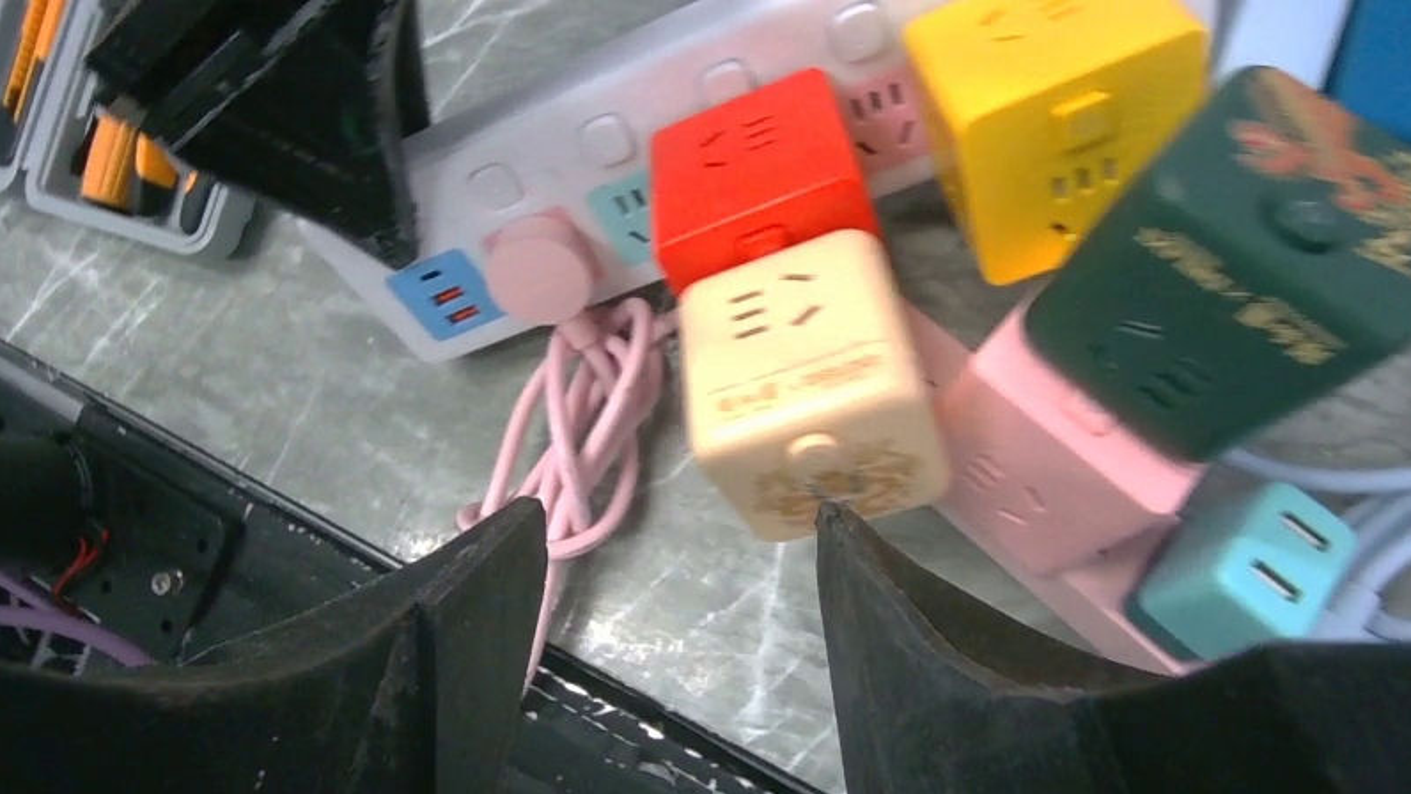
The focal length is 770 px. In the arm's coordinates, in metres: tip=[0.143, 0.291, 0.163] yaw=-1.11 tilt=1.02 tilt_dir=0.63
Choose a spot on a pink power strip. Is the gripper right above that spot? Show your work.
Pink power strip: pixel (1092, 470)
Going straight down, the gripper lands at: (738, 519)
Offset right in the image ~ 0.085 m
Offset up in the image ~ 0.012 m
Image right, in the arm's axes = (cos(yaw), sin(yaw)) = (cos(-1.11), sin(-1.11)) = (0.445, -0.896)
Image up, in the arm's axes = (-sin(yaw), cos(yaw)) = (0.896, 0.445)
Move = offset right * image right + offset up * image up = 0.085 * (0.445, -0.896) + 0.012 * (0.896, 0.445) = (0.049, -0.071) m
New position = tip + move = (0.143, 0.291) + (0.049, -0.071) = (0.192, 0.220) m
Distance to move = sqrt(0.049**2 + (-0.071)**2) = 0.086 m
Lined up (within 0.02 m)? 0.086 >= 0.02, so no
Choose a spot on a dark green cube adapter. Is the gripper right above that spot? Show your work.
Dark green cube adapter: pixel (1243, 288)
Going straight down, the gripper lands at: (738, 519)
Offset right in the image ~ 0.106 m
Offset up in the image ~ 0.042 m
Image right, in the arm's axes = (cos(yaw), sin(yaw)) = (cos(-1.11), sin(-1.11)) = (0.445, -0.896)
Image up, in the arm's axes = (-sin(yaw), cos(yaw)) = (0.896, 0.445)
Move = offset right * image right + offset up * image up = 0.106 * (0.445, -0.896) + 0.042 * (0.896, 0.445) = (0.085, -0.076) m
New position = tip + move = (0.143, 0.291) + (0.085, -0.076) = (0.228, 0.215) m
Distance to move = sqrt(0.085**2 + (-0.076)**2) = 0.114 m
Lined up (within 0.02 m)? 0.114 >= 0.02, so no
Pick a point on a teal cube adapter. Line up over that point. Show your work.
Teal cube adapter: pixel (1232, 592)
Going straight down, the gripper lands at: (738, 519)
Offset right in the image ~ 0.120 m
Offset up in the image ~ -0.018 m
Image right, in the arm's axes = (cos(yaw), sin(yaw)) = (cos(-1.11), sin(-1.11)) = (0.445, -0.896)
Image up, in the arm's axes = (-sin(yaw), cos(yaw)) = (0.896, 0.445)
Move = offset right * image right + offset up * image up = 0.120 * (0.445, -0.896) + (-0.018) * (0.896, 0.445) = (0.037, -0.116) m
New position = tip + move = (0.143, 0.291) + (0.037, -0.116) = (0.180, 0.175) m
Distance to move = sqrt(0.037**2 + (-0.116)**2) = 0.122 m
Lined up before moving (within 0.02 m)? 0.122 >= 0.02, so no
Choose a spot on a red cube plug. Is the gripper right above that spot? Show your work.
Red cube plug: pixel (757, 178)
Going straight down, the gripper lands at: (738, 519)
Offset right in the image ~ 0.007 m
Offset up in the image ~ 0.090 m
Image right, in the arm's axes = (cos(yaw), sin(yaw)) = (cos(-1.11), sin(-1.11)) = (0.445, -0.896)
Image up, in the arm's axes = (-sin(yaw), cos(yaw)) = (0.896, 0.445)
Move = offset right * image right + offset up * image up = 0.007 * (0.445, -0.896) + 0.090 * (0.896, 0.445) = (0.084, 0.034) m
New position = tip + move = (0.143, 0.291) + (0.084, 0.034) = (0.227, 0.325) m
Distance to move = sqrt(0.084**2 + 0.034**2) = 0.091 m
Lined up (within 0.02 m)? 0.091 >= 0.02, so no
